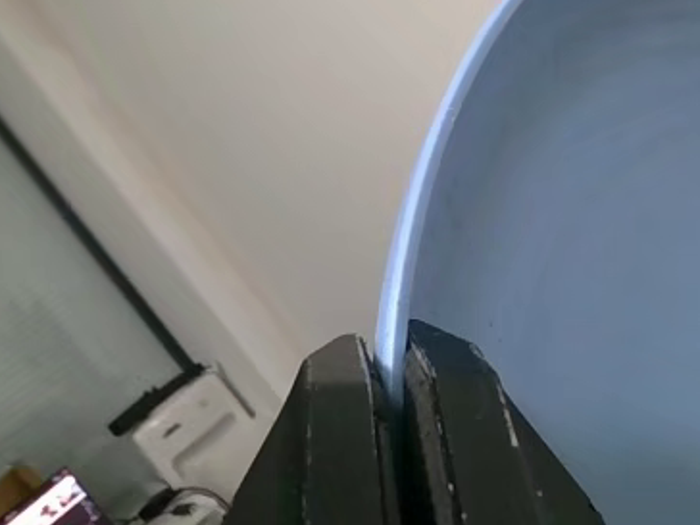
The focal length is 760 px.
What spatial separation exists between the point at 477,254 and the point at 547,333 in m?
0.019

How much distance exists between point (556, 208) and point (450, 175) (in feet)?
0.095

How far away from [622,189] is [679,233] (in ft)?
0.049

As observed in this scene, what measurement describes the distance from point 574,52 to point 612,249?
0.111 feet

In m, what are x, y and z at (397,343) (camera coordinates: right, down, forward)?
(0.005, 0.009, 0.085)

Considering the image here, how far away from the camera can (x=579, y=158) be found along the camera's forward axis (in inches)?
5.30

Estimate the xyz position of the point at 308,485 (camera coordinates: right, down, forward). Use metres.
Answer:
(-0.004, 0.020, 0.065)

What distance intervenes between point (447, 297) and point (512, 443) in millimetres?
42

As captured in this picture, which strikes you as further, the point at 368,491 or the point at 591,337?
the point at 591,337

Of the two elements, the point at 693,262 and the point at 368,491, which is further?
the point at 693,262

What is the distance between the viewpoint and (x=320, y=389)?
7.6 centimetres

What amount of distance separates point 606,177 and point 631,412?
1.62 inches

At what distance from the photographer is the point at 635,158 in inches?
5.57

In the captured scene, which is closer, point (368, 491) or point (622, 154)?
point (368, 491)

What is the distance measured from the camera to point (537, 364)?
12.3 centimetres

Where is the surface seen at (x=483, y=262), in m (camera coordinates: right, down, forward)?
(0.020, 0.000, 0.118)

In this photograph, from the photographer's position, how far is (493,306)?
11.9 cm

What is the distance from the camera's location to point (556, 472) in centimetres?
6.9

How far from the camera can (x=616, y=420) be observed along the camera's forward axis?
5.01 inches

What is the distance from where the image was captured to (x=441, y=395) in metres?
0.076

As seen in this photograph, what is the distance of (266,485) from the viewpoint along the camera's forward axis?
6.8 cm
